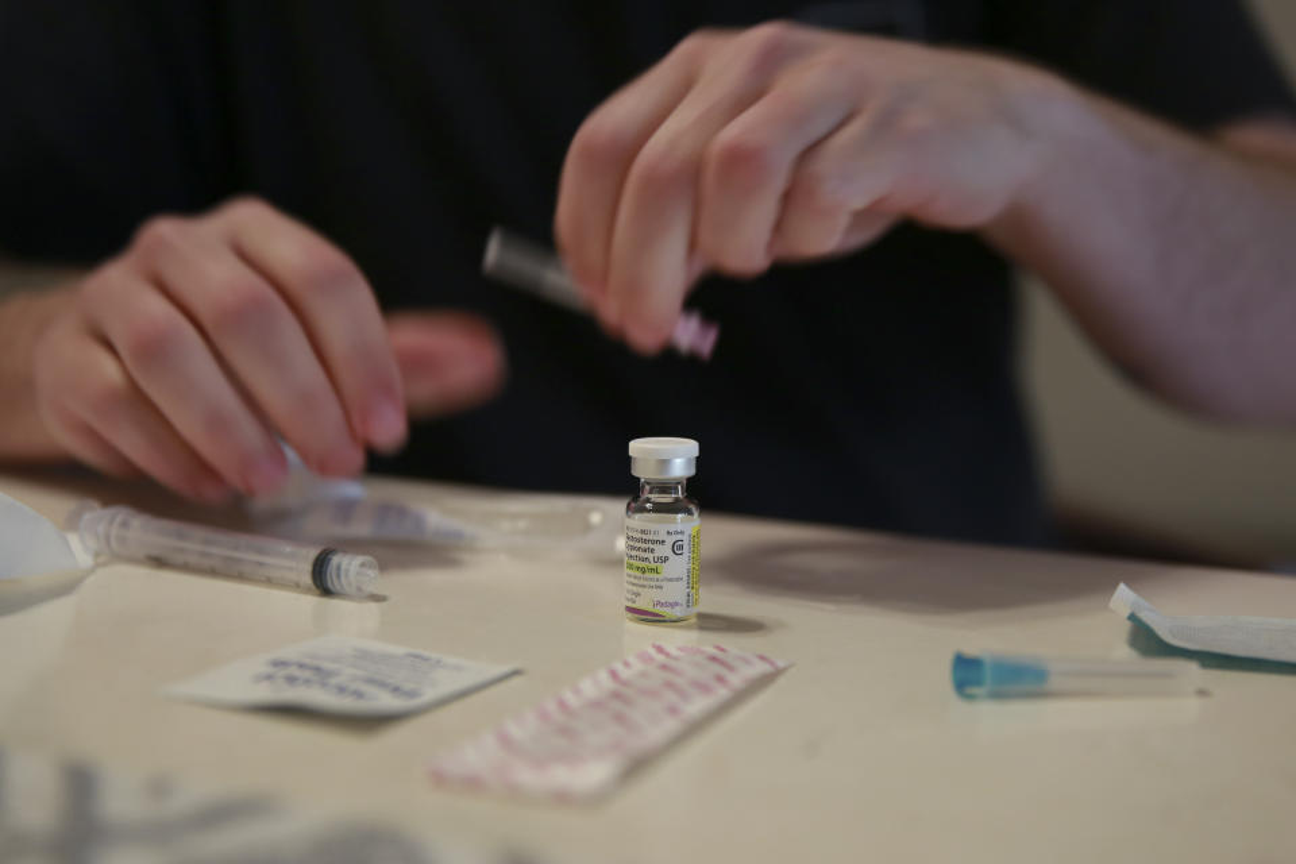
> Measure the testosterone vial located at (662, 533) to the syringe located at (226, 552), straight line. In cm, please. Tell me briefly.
Looks like 10.2 centimetres.
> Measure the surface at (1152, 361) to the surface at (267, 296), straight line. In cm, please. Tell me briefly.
Looks like 27.5 centimetres.
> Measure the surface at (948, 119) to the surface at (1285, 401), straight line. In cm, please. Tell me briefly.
Looks like 19.6 centimetres.
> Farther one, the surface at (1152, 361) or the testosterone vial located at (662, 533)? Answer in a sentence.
I'd go with the surface at (1152, 361).
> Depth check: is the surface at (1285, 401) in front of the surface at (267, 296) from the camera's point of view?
nope
